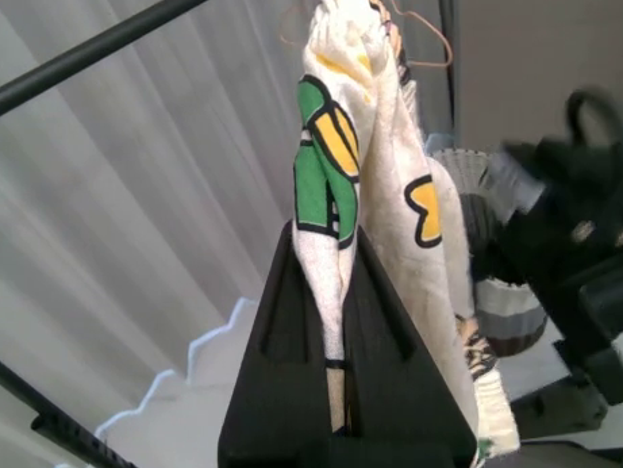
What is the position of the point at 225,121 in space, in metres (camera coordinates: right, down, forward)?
(-0.266, -0.344, 1.330)

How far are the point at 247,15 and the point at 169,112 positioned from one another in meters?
0.366

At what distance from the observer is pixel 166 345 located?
1461 millimetres

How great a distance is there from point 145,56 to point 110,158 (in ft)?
0.940

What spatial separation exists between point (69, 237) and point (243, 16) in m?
0.794

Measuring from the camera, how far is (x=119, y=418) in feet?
4.696

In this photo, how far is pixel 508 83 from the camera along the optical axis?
1611 millimetres

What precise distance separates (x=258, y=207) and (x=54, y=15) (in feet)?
2.663

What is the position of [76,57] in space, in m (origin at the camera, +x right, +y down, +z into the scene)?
(-0.335, -0.251, 0.600)

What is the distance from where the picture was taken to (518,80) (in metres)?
1.588

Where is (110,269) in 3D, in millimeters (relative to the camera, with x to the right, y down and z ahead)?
(-598, 107, 1258)

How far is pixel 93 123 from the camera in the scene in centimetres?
109.6

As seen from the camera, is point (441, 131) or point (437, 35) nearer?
point (437, 35)

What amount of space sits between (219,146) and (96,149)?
36.4 centimetres

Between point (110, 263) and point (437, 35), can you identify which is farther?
point (437, 35)

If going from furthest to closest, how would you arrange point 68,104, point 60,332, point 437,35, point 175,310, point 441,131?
point 441,131 > point 437,35 > point 175,310 > point 60,332 > point 68,104

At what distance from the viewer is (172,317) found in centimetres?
145.9

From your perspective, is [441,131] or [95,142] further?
[441,131]

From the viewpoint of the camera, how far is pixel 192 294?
147.2 cm

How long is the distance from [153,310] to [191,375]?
278 mm

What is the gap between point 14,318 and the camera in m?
1.122

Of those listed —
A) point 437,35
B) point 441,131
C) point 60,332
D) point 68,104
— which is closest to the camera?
point 68,104

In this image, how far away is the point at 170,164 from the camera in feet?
4.152
